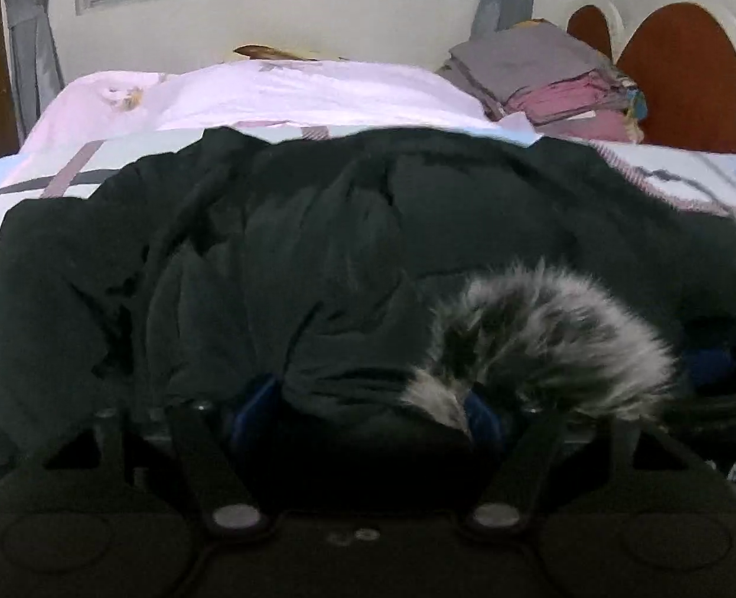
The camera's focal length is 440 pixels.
How big is the depth gap between the spot at pixel column 559, row 94 and the spot at pixel column 186, row 80 (millimetres)?
About 523 millimeters
How big is the depth gap between the spot at pixel column 472, row 50 and the spot at pixel column 693, row 16 (millimetres)?
About 490 millimeters
How big is the depth gap between the spot at pixel column 654, row 85 and the spot at pixel column 80, row 129 (millimetres)?
About 487 millimeters
How far into the scene is the spot at pixel column 514, row 29, counting from the camera (millimetres)?
About 1334 millimeters
Estimate the true distance between the spot at pixel column 693, row 16 and the spot at pixel column 186, row 80. Use millimetres.
About 1431 millimeters
